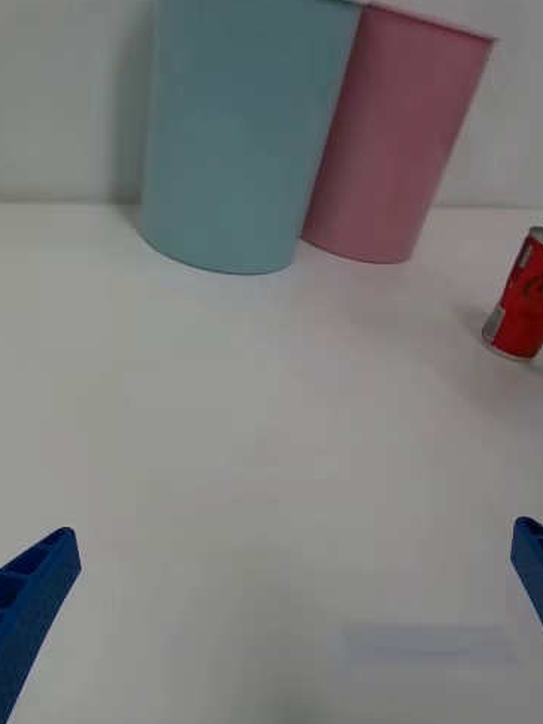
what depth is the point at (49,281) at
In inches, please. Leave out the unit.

20.7

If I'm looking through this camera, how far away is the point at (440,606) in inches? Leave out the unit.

12.3

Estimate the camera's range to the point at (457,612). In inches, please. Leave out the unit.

12.2

